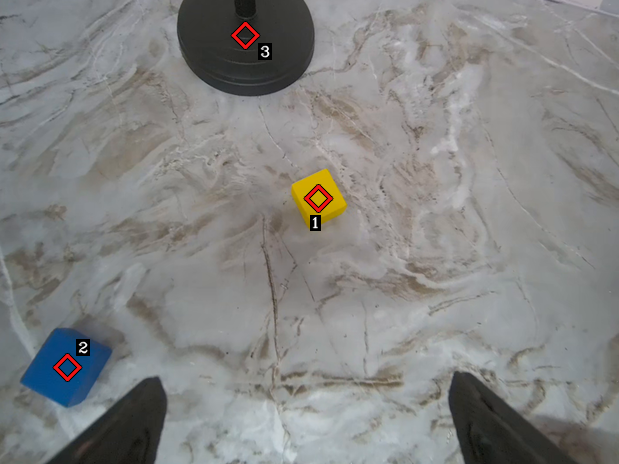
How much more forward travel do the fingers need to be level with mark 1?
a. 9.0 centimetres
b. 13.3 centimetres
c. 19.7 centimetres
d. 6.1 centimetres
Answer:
b. 13.3 centimetres
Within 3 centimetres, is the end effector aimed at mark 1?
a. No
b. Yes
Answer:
b. Yes
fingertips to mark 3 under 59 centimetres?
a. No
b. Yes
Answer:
b. Yes
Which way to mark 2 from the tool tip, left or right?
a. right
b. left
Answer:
b. left
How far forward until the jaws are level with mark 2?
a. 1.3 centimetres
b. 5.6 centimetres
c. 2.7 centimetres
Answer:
b. 5.6 centimetres
